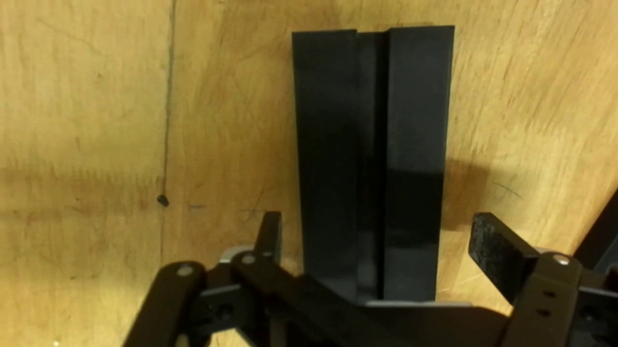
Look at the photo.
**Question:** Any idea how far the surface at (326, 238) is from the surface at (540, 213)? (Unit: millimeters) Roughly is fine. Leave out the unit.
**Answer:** 109

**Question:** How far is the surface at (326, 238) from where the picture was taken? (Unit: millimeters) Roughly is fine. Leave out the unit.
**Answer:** 165

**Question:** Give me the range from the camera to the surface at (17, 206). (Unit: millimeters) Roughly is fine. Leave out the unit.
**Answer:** 170

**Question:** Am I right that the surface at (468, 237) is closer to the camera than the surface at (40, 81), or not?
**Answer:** no

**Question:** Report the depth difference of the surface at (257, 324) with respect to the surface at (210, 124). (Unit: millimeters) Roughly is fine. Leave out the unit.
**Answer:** -48

